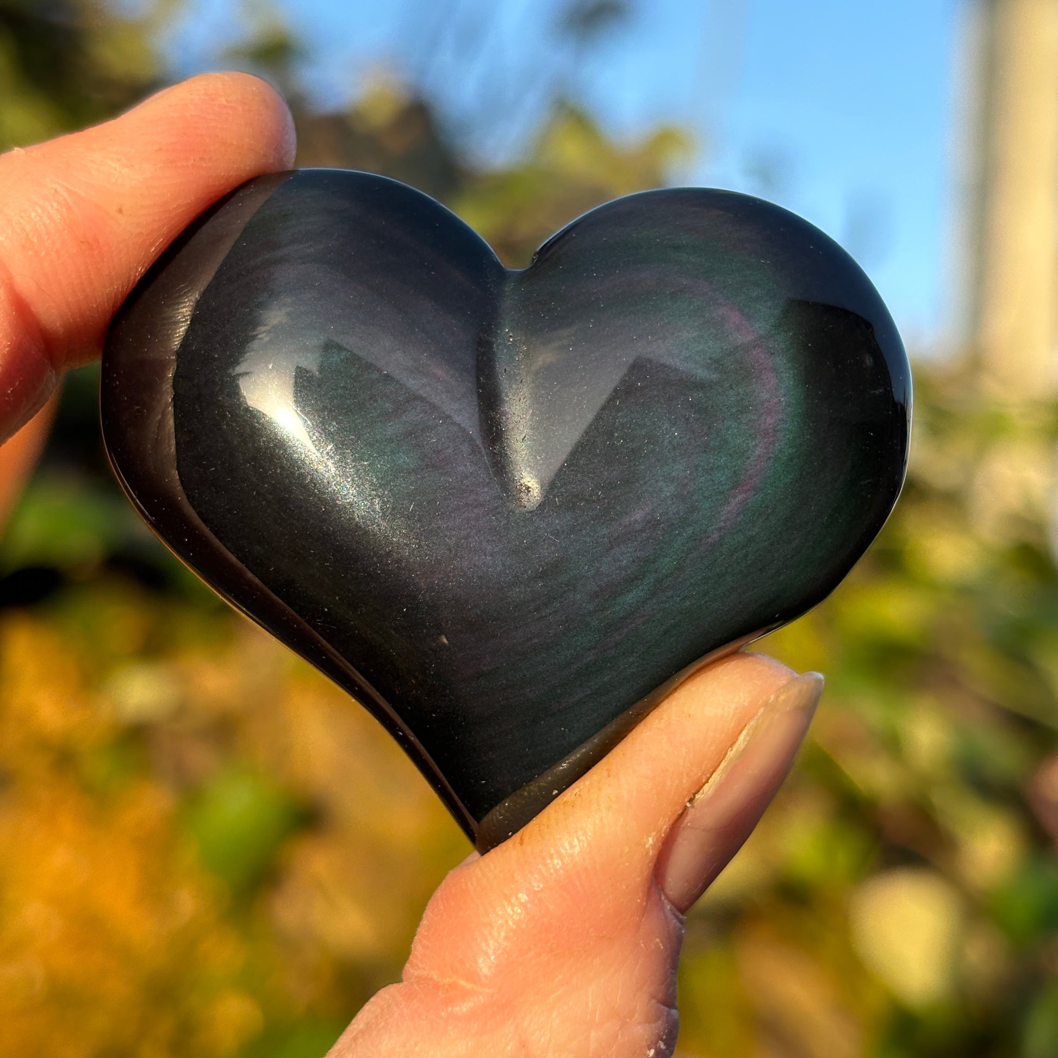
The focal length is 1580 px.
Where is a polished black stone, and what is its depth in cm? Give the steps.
Pixel: (508, 455)
Edge pixels: (108, 430), (901, 474)
Span in pixels = sqrt((901 - 108)^2 + (474 - 430)^2) = 794 px
True span ≈ 5.8 cm
Distance from the camera = focal length * true span / span in pixels = 1580 * 5.8 / 794 = 11.5 cm
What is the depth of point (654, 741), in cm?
11.3
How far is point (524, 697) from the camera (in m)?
0.115
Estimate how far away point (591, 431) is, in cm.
11.4
